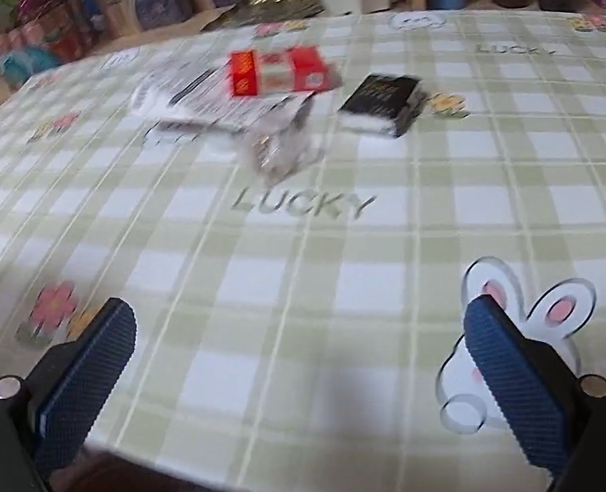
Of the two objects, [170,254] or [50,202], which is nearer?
[170,254]

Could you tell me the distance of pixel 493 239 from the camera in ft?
0.710

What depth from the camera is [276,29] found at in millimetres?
506

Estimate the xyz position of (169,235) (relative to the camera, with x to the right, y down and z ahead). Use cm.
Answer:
(-9.0, -0.6, 26.8)

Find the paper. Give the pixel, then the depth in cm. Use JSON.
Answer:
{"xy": [195, 98], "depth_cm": 34.2}

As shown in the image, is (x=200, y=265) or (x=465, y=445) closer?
(x=465, y=445)

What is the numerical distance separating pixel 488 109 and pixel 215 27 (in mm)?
541

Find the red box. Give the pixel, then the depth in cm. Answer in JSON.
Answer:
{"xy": [281, 71], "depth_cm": 33.7}

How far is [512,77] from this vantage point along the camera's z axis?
0.325m

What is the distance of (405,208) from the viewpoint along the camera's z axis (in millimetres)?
246

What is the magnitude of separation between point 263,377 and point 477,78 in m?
0.314

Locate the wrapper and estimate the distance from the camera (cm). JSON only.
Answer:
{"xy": [278, 148], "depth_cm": 30.6}

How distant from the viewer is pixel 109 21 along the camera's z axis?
0.774m

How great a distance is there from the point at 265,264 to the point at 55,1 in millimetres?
855

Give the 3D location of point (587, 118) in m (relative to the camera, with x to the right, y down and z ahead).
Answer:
(0.236, -0.096, 0.267)

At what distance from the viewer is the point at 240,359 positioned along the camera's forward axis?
20.0cm

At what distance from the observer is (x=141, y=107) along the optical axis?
0.345m

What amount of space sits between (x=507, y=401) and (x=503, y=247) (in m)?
0.145

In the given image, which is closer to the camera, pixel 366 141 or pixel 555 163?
pixel 555 163

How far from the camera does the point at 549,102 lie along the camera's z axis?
11.44 inches

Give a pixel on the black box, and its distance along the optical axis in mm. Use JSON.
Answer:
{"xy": [381, 105], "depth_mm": 294}
